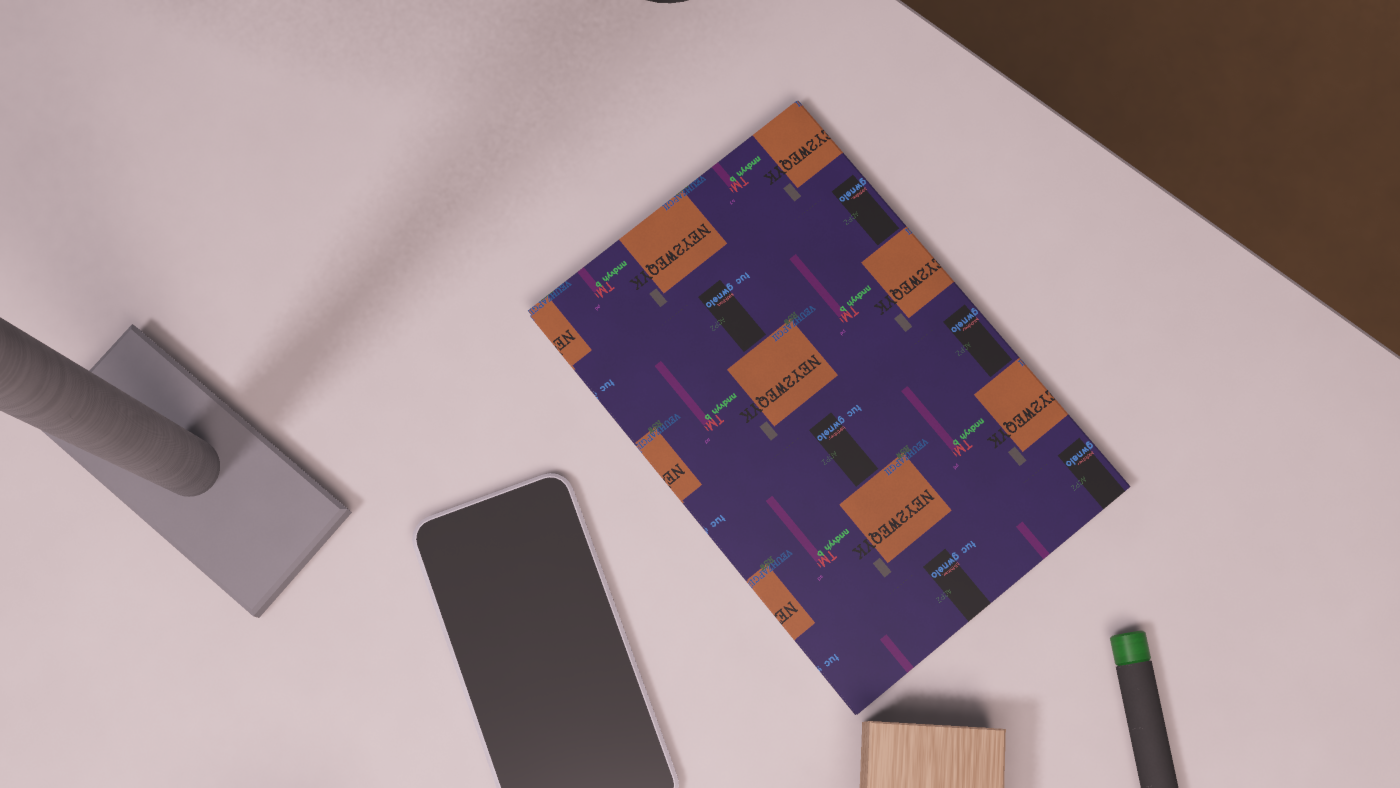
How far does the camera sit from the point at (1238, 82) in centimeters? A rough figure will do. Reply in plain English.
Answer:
Looks like 181cm.
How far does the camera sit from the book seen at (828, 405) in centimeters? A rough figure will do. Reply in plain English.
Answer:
Looks like 81cm.
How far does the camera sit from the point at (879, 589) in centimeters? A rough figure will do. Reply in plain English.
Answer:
Looks like 79cm.
